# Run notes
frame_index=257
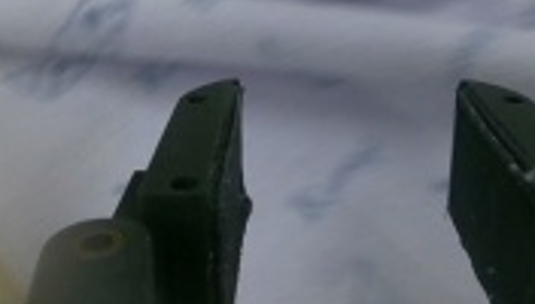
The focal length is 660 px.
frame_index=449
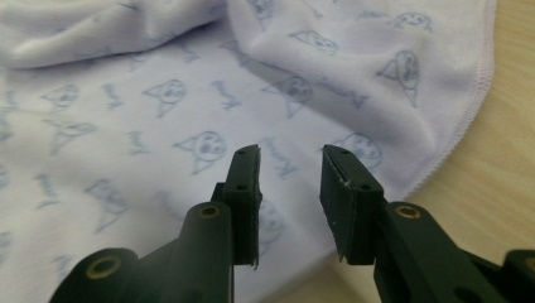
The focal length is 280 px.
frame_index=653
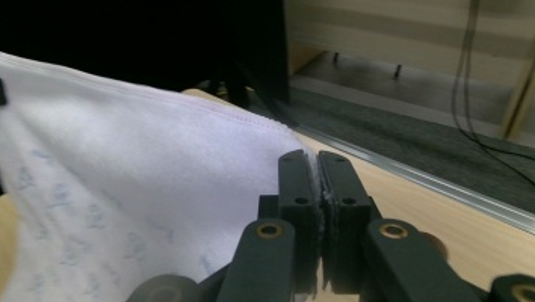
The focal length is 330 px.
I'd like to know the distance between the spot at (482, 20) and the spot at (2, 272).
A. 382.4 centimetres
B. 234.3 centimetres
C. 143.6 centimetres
C.
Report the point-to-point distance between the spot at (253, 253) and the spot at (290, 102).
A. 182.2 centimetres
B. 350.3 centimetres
A.
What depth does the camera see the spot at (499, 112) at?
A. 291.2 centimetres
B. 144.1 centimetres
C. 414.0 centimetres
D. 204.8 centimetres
B.
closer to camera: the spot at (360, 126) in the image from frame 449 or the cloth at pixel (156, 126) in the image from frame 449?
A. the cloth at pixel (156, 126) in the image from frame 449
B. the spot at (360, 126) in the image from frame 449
B.
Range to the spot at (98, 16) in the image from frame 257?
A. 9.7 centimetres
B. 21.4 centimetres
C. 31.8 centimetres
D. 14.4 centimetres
B.
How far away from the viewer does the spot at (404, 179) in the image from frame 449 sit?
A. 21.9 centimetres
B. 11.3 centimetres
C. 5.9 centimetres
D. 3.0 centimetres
B.
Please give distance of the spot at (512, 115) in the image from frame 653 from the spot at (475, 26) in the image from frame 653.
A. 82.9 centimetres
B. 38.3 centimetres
B.
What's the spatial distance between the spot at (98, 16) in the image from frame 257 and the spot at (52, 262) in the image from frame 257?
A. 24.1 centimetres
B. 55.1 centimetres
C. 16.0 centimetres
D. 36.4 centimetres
C.
